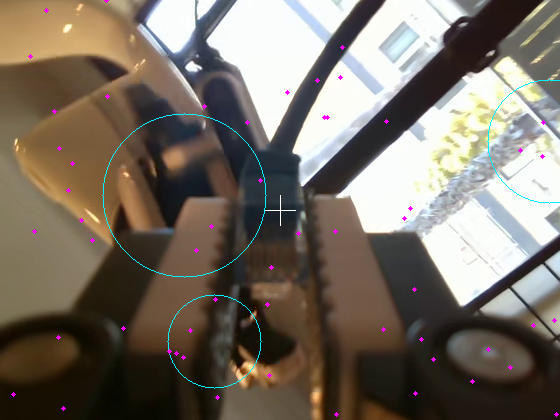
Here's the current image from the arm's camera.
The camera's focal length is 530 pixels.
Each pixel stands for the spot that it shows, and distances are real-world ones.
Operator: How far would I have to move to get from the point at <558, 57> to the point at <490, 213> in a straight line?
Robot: 0.92 meters
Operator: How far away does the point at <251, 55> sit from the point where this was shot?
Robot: 3.51 meters
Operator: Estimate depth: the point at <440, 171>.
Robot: 3.28 meters
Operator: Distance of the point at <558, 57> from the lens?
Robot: 2.94 meters
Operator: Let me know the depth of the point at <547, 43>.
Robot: 2.93 meters
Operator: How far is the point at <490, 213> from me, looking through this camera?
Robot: 3.11 meters
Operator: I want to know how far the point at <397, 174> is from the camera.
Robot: 3.33 meters
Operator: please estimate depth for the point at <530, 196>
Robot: 3.01 meters
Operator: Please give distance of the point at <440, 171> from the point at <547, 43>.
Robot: 0.89 meters
